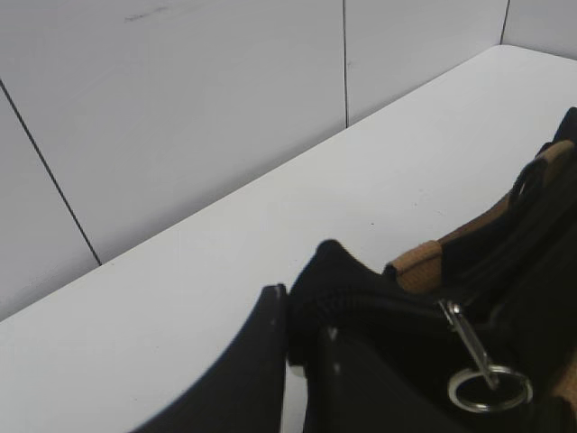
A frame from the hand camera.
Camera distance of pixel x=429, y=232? The camera is 42.9 cm from pixel x=429, y=232.
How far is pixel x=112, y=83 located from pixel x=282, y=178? Roughly 20.7 cm in a straight line.
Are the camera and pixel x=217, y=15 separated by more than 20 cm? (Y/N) Y
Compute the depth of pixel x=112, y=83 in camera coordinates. I'd estimate 38.5 cm.
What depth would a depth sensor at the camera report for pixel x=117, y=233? That's 45.2 cm.
